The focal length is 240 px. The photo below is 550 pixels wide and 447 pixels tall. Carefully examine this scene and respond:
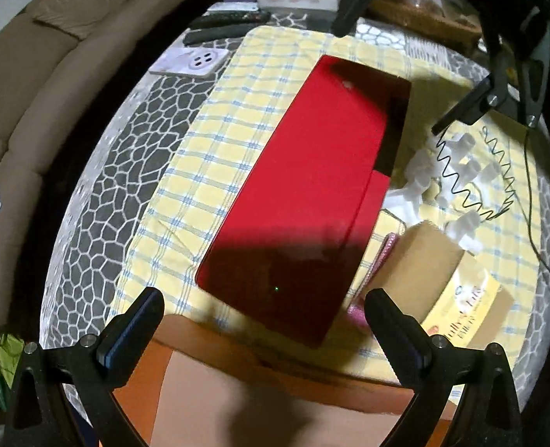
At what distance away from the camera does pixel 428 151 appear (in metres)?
0.215

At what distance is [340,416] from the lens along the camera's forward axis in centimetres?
15.9

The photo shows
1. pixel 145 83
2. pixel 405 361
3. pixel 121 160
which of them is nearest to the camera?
pixel 405 361

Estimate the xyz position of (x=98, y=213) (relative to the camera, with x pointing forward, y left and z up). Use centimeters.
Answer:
(26.3, 24.0, 1.3)

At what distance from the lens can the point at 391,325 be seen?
0.249 ft

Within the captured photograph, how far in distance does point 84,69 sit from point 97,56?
0.223ft

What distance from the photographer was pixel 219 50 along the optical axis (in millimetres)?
305

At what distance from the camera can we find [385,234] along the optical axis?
0.203 meters

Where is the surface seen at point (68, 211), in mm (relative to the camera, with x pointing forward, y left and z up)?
(277, 327, 18)

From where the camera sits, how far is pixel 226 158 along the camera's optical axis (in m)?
0.248

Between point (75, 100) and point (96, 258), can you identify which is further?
point (75, 100)

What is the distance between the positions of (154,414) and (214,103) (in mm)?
382

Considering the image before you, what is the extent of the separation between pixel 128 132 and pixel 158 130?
66 millimetres

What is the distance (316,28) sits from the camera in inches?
11.52

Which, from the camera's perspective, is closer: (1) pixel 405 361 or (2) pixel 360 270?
(1) pixel 405 361

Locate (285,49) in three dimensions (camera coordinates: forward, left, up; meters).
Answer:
(0.286, -0.019, 0.256)

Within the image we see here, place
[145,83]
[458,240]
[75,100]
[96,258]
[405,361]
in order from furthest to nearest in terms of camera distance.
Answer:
[75,100] → [145,83] → [96,258] → [458,240] → [405,361]

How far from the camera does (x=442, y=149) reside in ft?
0.686

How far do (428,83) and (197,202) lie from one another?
13.35 inches

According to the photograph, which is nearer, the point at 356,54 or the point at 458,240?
the point at 458,240

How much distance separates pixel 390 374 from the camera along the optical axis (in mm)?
159

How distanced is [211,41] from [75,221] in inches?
14.69

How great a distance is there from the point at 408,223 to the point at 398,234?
0.015 m
